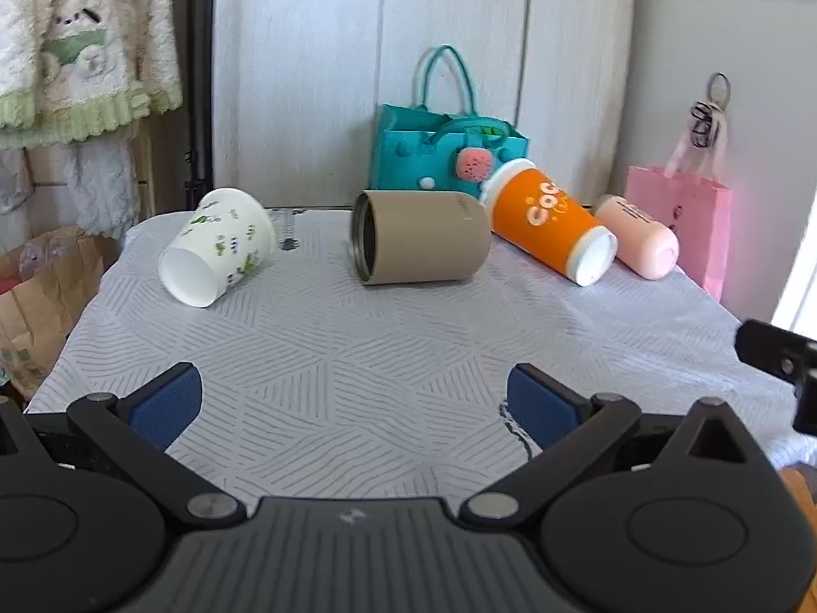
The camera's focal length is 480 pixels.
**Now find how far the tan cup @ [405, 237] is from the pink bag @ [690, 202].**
About 0.813 meters.

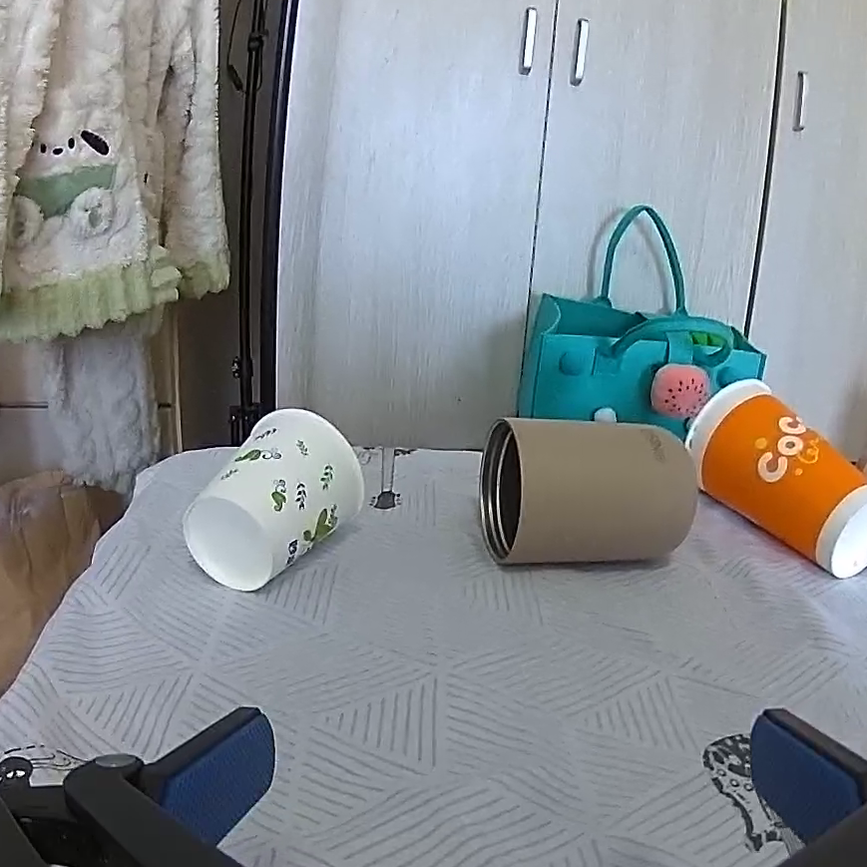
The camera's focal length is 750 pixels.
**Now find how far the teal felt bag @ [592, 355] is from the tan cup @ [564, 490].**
About 0.517 meters.

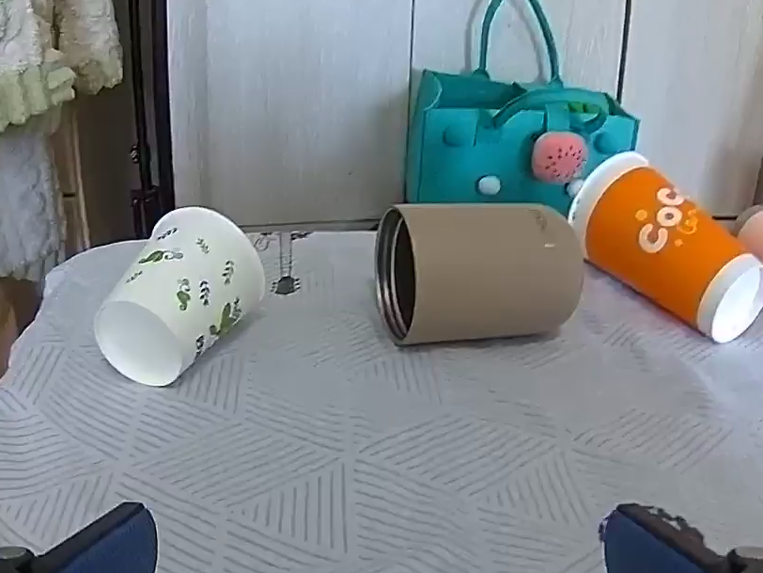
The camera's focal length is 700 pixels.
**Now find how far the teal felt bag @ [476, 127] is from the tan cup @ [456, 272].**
About 0.517 meters.

